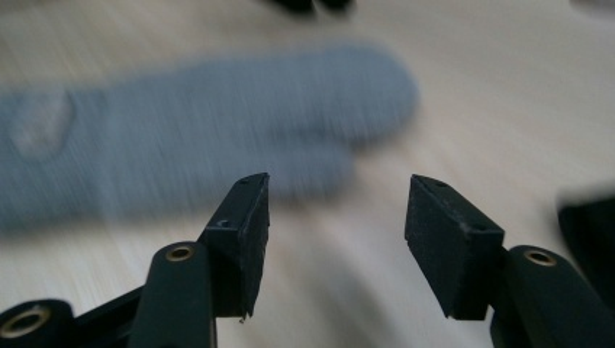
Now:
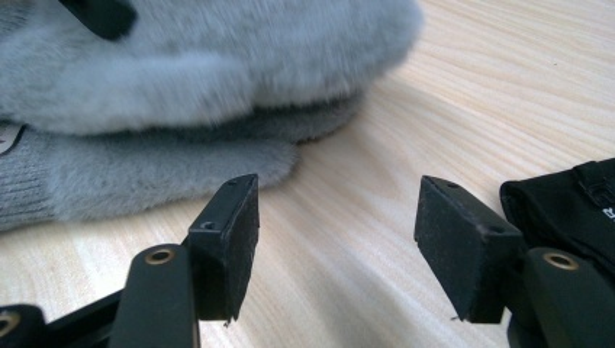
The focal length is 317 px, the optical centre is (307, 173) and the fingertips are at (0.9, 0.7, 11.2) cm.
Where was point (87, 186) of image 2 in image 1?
[138, 182]
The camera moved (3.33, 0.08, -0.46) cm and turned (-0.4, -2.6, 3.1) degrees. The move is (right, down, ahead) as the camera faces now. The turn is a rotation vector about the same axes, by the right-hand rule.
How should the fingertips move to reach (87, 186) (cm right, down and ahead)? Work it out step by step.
Match in image 1: (138, 182)
Lens distortion: small
Without the rotation = (138, 182) rotated by (0.4, 2.6, -3.1) degrees = (157, 188)
Disparity in x = 157 - 87 = 70 px
Pixels from centre = 157 - 307 = -150 px
Depth = (focal length * move right - pixels from centre * move ahead) / disparity = (317 * 3.33 - (-150) * (-0.46)) / 70 = (1055.61 - 69) / 70 = 986.61 / 70 = 14.1 cm
Right of the camera = (x - centre x) * depth / focal length = (87 - 307) * 14.1 / 317 = -9.8 cm
Down from the camera = (y - centre y) * depth / focal length = (186 - 173) * 14.1 / 317 = 0.6 cm
Offset = (right, down, depth) - fingertips = (-9.8, 0.6, 14.1) - (0.9, 0.7, 11.2) = (-10.7, -0.1, 2.9) cm
Between the fingers? no
